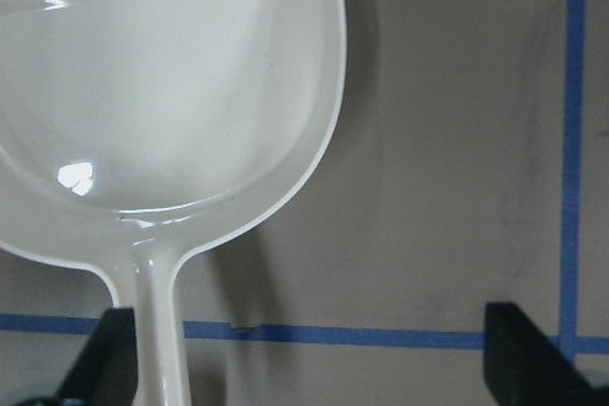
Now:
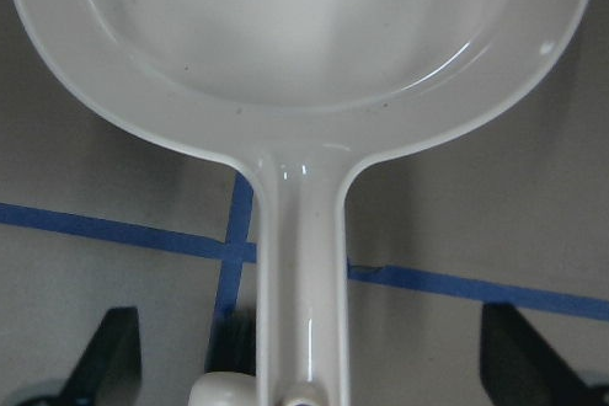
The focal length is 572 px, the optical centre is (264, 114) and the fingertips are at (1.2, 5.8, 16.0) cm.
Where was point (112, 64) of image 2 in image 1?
[14, 198]
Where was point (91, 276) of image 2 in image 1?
[28, 362]
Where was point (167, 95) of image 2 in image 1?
[61, 213]
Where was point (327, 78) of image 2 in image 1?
[190, 180]
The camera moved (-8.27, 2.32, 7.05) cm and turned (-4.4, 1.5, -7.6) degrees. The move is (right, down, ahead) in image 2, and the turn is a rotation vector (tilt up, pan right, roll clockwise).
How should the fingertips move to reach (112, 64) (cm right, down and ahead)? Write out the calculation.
Same point in image 1: (14, 198)
Lens distortion: small
Without the rotation = (14, 198) rotated by (4.4, -1.5, 7.6) degrees = (-9, 120)
Shift in x = -9 - 112 = -121 px
Pixels from centre = -9 - 264 = -273 px
Depth = (focal length × move right - pixels from centre × move ahead) / shift = (572 × (-8.27) - (-273) × 7.05) / (-121) = (-4730.44 - (-1924.65)) / (-121) = -2805.79 / (-121) = 23.2 cm
Right of the camera = (x - centre x) × depth / focal length = (112 - 264) × 23.2 / 572 = -6.2 cm
Down from the camera = (y - centre y) × depth / focal length = (64 - 114) × 23.2 / 572 = -2.0 cm
From the fingertips = (right, down, depth) - fingertips = (-6.2, -2.0, 23.2) - (1.2, 5.8, 16.0) = (-7.4, -7.8, 7.2) cm
If I closed now, would that point be between the fingertips? no
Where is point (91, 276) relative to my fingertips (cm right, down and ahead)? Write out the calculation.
Same point in image 1: (28, 362)
Lens distortion: small
Without the rotation = (28, 362) rotated by (4.4, -1.5, 7.6) degrees = (-10, 281)
Shift in x = -10 - 91 = -101 px
Pixels from centre = -10 - 264 = -274 px
Depth = (focal length × move right - pixels from centre × move ahead) / shift = (572 × (-8.27) - (-274) × 7.05) / (-101) = (-4730.44 - (-1931.7)) / (-101) = -2798.74 / (-101) = 27.7 cm
Right of the camera = (x - centre x) × depth / focal length = (91 - 264) × 27.7 / 572 = -8.4 cm
Down from the camera = (y - centre y) × depth / focal length = (276 - 114) × 27.7 / 572 = 7.8 cm
From the fingertips = (right, down, depth) - fingertips = (-8.4, 7.8, 27.7) - (1.2, 5.8, 16.0) = (-9.6, 2.0, 11.7) cm
If I closed now, would that point be between the fingertips? no
